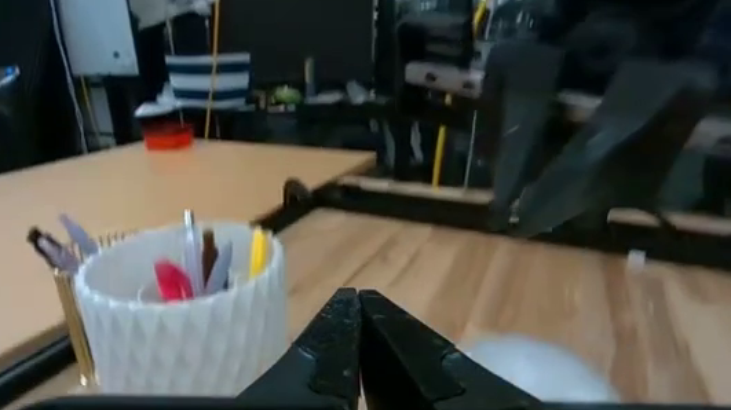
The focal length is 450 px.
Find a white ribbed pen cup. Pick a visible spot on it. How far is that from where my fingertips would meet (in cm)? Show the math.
Where the fingertips would meet: at (344, 307), depth ≈ 11.0 cm
White ribbed pen cup: at (183, 348), depth ≈ 22.0 cm
Ahead = object depth - fingertip depth = 22.0 - 11.0 = 11.0 cm
Right of the fingertips ≈ -6.9 cm
Down from the fingertips ≈ 4.0 cm
Total distance = √(ahead² + right² + down²) = √(11.0² + (-6.9)² + 4.0²) = 13.6 cm
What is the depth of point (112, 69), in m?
4.371
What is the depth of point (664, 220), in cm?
54.2
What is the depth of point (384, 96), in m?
2.203
